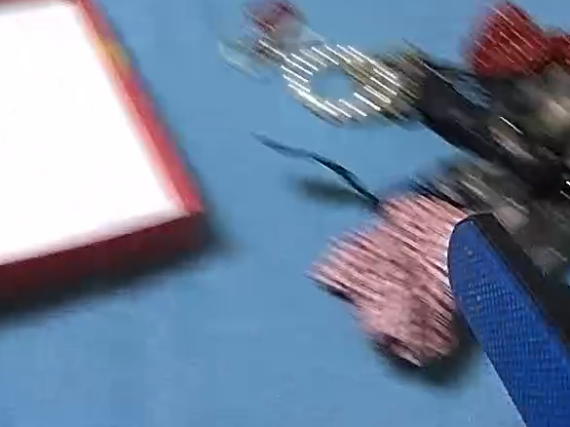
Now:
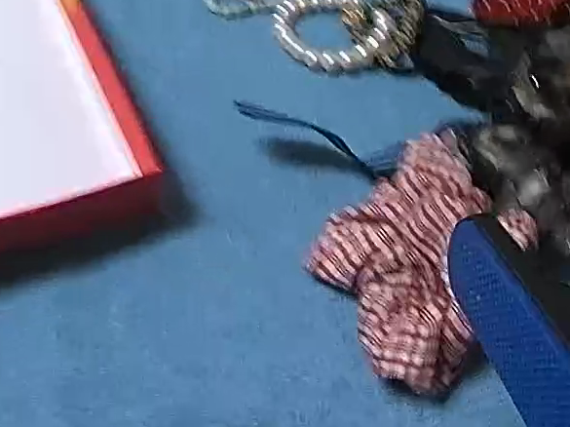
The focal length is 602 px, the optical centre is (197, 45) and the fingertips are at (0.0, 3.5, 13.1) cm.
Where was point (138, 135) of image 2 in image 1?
[180, 176]
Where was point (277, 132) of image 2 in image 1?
[298, 169]
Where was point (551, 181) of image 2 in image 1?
[530, 211]
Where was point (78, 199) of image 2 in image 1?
[124, 233]
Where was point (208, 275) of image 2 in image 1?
[240, 293]
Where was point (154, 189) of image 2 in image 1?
[194, 223]
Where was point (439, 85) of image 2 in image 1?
[438, 131]
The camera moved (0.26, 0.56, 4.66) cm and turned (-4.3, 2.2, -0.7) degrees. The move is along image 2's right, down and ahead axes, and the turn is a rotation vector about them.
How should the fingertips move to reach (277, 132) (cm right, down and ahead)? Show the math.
Same point in image 1: (298, 169)
Lens distortion: small
Without the rotation = (298, 169) rotated by (4.3, -2.2, 0.7) degrees = (272, 123)
Disparity in y = 123 - 132 = -9 px, too small to triangulate
Depth ~ 27.3 cm
Right of the camera = (x - centre x) * depth / focal length = (277 - 197) * 27.3 / 602 = 3.6 cm
Down from the camera = (y - centre y) * depth / focal length = (132 - 45) * 27.3 / 602 = 3.9 cm
Offset = (right, down, depth) - fingertips = (3.6, 3.9, 27.3) - (0.0, 3.5, 13.1) = (3.6, 0.4, 14.2) cm
Between the fingers? no
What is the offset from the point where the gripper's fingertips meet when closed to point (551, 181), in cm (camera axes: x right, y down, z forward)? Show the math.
Same point in image 1: (530, 211)
Lens distortion: noticeable, but triangulation still works here
Without the rotation = (530, 211) rotated by (4.3, -2.2, 0.7) degrees = (493, 164)
Disparity in x = 493 - 551 = -58 px
Pixels from centre = 493 - 197 = 296 px
Depth = (focal length * move right - pixels from centre * move ahead) / disparity = (602 * 0.26 - 296 * 4.66) / (-58) = (156.52 - 1379.36) / (-58) = -1222.84 / (-58) = 21.1 cm
Right of the camera ~ 14.6 cm
Down from the camera ~ 5.6 cm
Offset = (right, down, depth) - fingertips = (14.6, 5.6, 21.1) - (0.0, 3.5, 13.1) = (14.6, 2.1, 8.0) cm
Between the fingers? no
